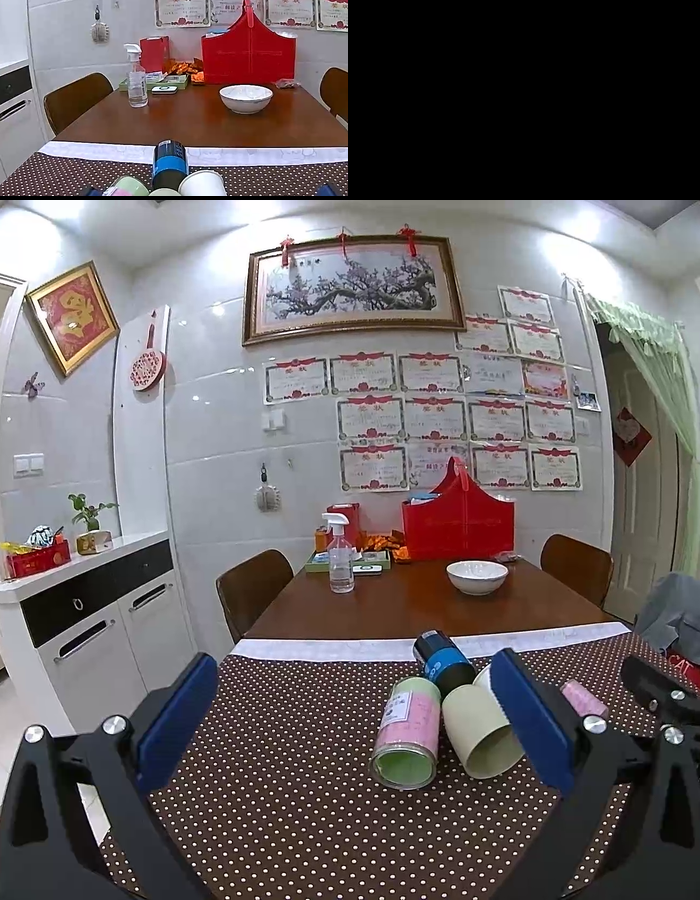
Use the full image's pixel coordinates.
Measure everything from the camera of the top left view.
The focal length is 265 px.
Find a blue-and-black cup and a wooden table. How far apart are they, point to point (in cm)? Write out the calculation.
Blue-and-black cup: at (170, 163), depth ~ 43.2 cm
Wooden table: at (208, 123), depth ~ 74.8 cm
Difference in the image plane ~ 8.4 cm
Depth difference = 74.8 - 43.2 = 31.6 cm
Distance = sqrt(difference in the image plane**2 + depth difference**2) = sqrt(8.4**2 + 31.6**2) = 32.7 cm
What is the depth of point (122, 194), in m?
0.349
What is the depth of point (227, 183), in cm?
47.4
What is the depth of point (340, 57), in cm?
127.4
